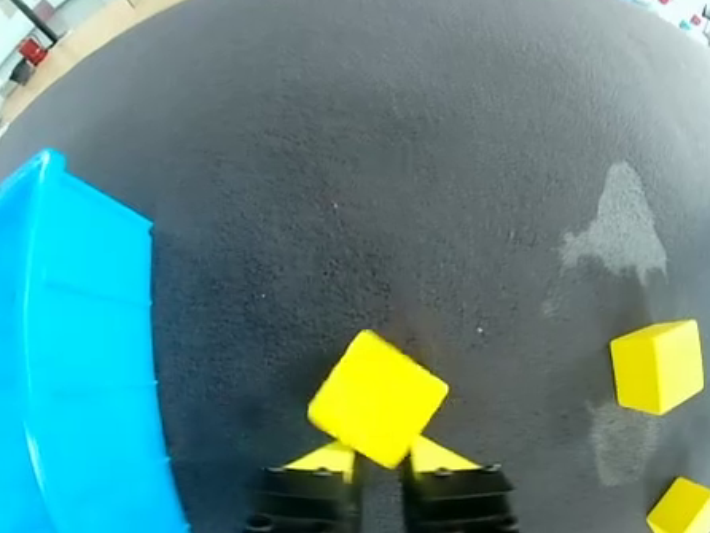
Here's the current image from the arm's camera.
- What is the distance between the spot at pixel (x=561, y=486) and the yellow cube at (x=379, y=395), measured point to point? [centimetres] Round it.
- About 9cm, straight-line.
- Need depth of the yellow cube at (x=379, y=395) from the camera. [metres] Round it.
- Its depth is about 0.10m.
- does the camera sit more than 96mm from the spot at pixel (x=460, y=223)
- yes
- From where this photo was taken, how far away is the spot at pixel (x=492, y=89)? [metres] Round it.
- The camera is 0.14m from the spot at pixel (x=492, y=89).
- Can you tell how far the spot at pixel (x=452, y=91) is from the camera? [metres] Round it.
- Around 0.14m.
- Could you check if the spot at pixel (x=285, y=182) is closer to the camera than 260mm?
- yes
